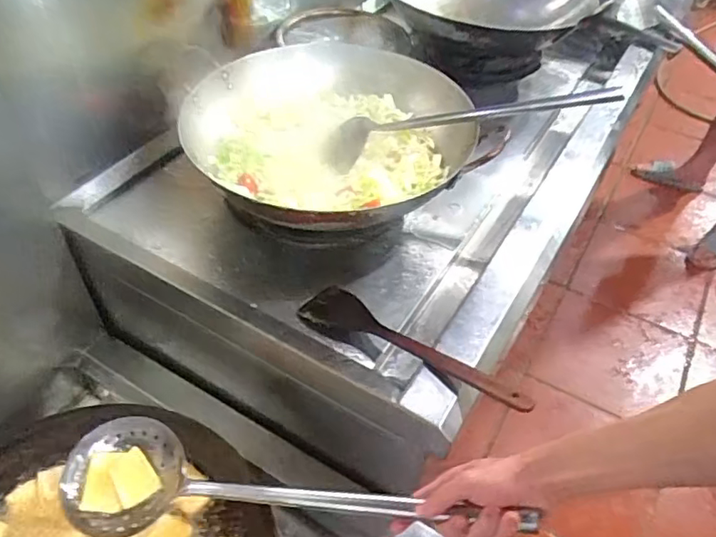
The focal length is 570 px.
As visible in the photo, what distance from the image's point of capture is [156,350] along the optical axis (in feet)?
3.450

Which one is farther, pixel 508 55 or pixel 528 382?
pixel 528 382

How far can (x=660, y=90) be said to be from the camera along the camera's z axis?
2.448m

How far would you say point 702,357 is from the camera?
6.014 ft

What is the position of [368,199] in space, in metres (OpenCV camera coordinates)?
(0.016, -0.110, 0.903)

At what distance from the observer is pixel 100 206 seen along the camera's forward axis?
98.5 cm

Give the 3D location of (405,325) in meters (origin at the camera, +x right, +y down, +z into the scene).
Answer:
(0.072, 0.087, 0.879)

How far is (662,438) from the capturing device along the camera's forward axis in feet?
1.561

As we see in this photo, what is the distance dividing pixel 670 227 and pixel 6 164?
2.292m

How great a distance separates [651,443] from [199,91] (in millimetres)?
899

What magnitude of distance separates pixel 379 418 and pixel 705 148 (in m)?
2.215

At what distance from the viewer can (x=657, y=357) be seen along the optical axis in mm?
1817

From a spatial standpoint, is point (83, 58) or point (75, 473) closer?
point (75, 473)

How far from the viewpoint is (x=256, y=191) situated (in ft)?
3.117

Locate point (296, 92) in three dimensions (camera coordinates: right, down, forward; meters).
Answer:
(-0.125, -0.353, 1.140)

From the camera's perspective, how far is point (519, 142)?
127.5cm

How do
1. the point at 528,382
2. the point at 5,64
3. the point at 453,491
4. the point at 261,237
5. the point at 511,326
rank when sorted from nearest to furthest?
the point at 453,491 < the point at 511,326 < the point at 261,237 < the point at 5,64 < the point at 528,382

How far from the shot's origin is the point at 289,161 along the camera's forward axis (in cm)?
102.8

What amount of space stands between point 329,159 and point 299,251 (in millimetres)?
175

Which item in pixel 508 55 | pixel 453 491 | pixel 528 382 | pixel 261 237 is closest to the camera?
pixel 453 491

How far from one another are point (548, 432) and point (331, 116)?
1030mm

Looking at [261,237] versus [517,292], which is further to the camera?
[261,237]

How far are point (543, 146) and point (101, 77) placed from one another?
974 mm
